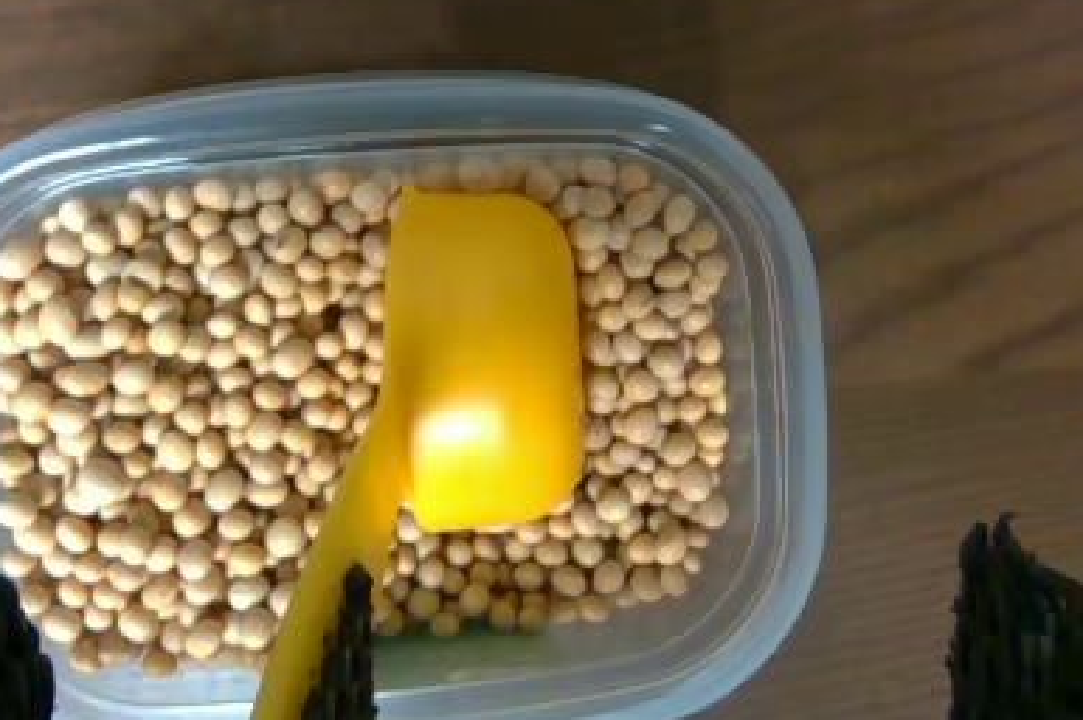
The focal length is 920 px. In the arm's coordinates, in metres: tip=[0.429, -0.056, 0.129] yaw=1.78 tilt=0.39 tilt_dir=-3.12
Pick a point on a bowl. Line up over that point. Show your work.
Bowl: at (490, 696)
Spot straight below the gripper: (447, 514)
Gap right in the picture ≈ 0.008 m
Gap up in the picture ≈ -0.035 m
Picture right, in the arm's axes = (cos(yaw), sin(yaw)) = (cos(1.78), sin(1.78)) = (-0.208, 0.978)
Picture up, in the arm's axes = (-sin(yaw), cos(yaw)) = (-0.978, -0.208)
Move = gap right × picture right + gap up × picture up = 0.008 × (-0.208, 0.978) + (-0.035) × (-0.978, -0.208) = (0.033, 0.015) m
New position = tip + move = (0.429, -0.056) + (0.033, 0.015) = (0.462, -0.041) m
Distance to move = √(0.033² + 0.015²) = 0.036 m
Lined up already (within 0.02 m)? 0.036 ≥ 0.02, so no
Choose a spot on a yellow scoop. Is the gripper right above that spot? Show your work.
Yellow scoop: at (471, 442)
Spot straight below the gripper: (447, 514)
Gap right in the picture ≈ 0.003 m
Gap up in the picture ≈ 0.014 m
Picture right, in the arm's axes = (cos(yaw), sin(yaw)) = (cos(1.78), sin(1.78)) = (-0.208, 0.978)
Picture up, in the arm's axes = (-sin(yaw), cos(yaw)) = (-0.978, -0.208)
Move = gap right × picture right + gap up × picture up = 0.003 × (-0.208, 0.978) + 0.014 × (-0.978, -0.208) = (-0.014, 0.000) m
New position = tip + move = (0.429, -0.056) + (-0.014, 0.000) = (0.415, -0.056) m
Distance to move = √((-0.014)² + 0.000²) = 0.014 m
Lined up (within 0.02 m)? 0.014 < 0.02, so yes
